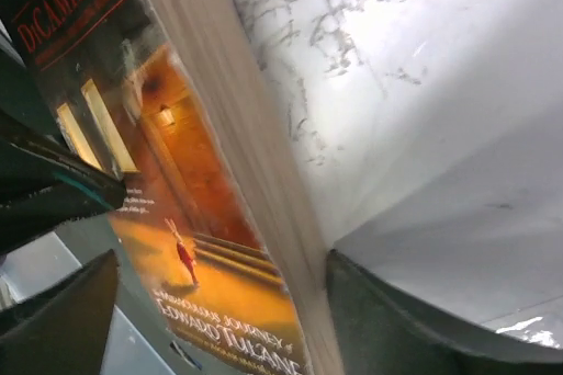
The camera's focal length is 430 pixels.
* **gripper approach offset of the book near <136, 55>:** 4.3 cm
